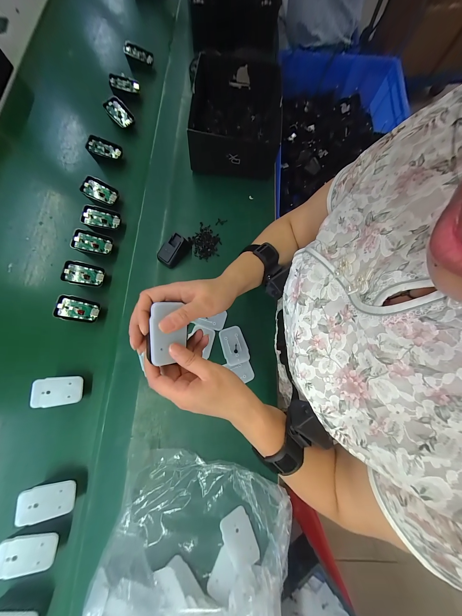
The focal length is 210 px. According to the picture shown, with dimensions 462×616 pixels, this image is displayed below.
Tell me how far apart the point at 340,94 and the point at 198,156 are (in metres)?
0.576

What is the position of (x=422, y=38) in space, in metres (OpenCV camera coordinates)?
(0.815, -1.147, 0.894)

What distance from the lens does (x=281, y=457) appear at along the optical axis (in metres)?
0.235

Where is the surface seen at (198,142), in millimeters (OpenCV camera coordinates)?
(-65, -326, 415)

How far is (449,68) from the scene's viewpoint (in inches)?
41.06

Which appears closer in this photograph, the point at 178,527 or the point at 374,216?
the point at 374,216

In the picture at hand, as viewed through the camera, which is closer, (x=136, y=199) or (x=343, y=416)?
(x=343, y=416)

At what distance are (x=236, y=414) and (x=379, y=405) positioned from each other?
0.132m

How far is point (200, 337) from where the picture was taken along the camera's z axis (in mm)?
278

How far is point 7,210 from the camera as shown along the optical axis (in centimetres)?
53.1

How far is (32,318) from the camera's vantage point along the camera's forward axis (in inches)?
22.65

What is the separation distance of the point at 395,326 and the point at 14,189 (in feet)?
2.762

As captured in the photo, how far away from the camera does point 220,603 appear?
290mm

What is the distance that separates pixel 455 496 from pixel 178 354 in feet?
0.774

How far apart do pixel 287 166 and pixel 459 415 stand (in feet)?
2.325

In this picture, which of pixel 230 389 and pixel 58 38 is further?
pixel 58 38

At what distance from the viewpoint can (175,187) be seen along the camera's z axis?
0.522 metres

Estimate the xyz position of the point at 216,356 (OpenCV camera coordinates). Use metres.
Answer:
(-0.028, 0.091, 0.395)

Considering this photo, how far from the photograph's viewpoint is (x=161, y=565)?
11.86 inches

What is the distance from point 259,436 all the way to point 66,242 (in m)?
0.518

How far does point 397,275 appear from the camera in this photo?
0.541 feet

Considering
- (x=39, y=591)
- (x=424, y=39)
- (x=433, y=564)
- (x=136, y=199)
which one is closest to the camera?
(x=433, y=564)

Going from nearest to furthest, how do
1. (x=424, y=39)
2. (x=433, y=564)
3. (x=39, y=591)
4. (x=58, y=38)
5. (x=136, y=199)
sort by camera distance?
(x=433, y=564)
(x=39, y=591)
(x=136, y=199)
(x=58, y=38)
(x=424, y=39)
